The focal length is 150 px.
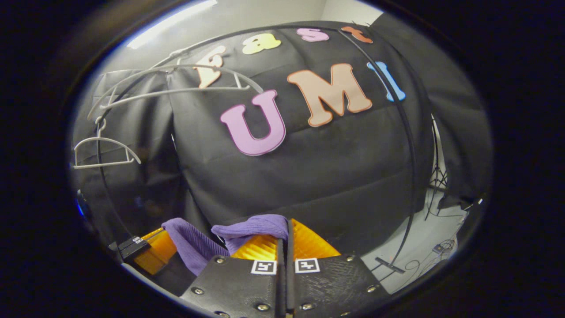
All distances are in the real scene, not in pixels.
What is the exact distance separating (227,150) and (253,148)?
12.1 centimetres

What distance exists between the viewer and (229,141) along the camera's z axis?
0.60 metres

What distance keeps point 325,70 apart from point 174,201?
3.400ft

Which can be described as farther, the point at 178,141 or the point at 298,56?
the point at 178,141

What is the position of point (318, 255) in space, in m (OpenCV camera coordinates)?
(0.023, 0.072, 0.074)

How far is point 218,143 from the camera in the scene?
1.987 feet

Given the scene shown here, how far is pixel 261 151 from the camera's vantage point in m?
0.60

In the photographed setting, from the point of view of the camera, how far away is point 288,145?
58.8 centimetres

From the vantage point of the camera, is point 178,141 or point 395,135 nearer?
point 395,135

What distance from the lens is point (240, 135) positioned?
60.1 centimetres

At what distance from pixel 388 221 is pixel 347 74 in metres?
0.95

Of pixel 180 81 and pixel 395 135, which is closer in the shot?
pixel 395 135

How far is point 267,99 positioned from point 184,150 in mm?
531

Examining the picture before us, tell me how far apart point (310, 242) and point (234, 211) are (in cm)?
62.4

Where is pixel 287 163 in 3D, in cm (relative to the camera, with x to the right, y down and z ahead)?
(1.4, 0.5, 59.4)

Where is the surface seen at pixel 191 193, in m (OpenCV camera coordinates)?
(-0.500, 0.189, 0.628)

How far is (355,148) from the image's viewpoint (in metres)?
0.56

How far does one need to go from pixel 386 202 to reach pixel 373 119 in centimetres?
50.0

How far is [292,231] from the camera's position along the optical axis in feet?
0.36

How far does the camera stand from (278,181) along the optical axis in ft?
1.98

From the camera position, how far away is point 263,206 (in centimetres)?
61.6
